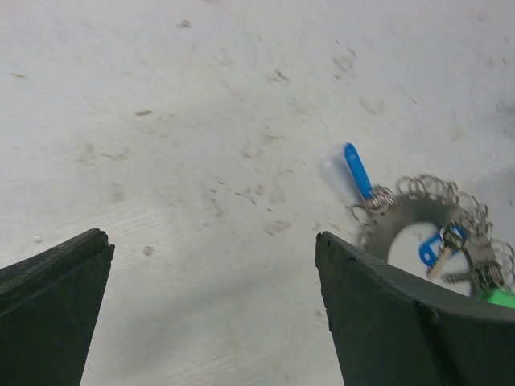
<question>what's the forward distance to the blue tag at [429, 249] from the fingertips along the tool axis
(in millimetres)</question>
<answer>75 mm</answer>
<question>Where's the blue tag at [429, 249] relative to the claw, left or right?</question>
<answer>Right</answer>
